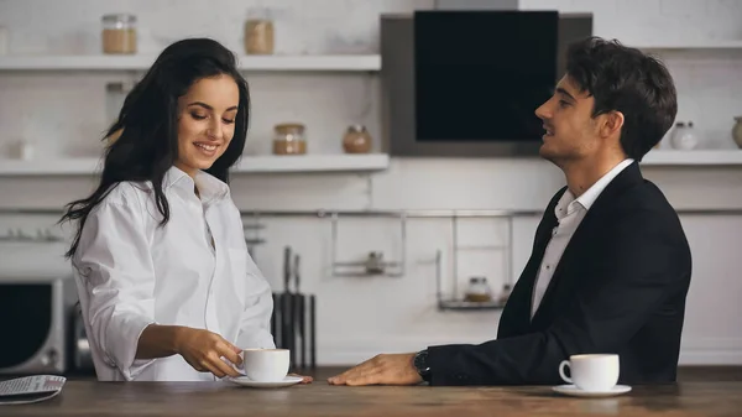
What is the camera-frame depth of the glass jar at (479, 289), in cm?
442.2
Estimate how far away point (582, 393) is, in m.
1.909
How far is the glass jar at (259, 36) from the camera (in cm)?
430.5
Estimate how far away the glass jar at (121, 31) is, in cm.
427.3
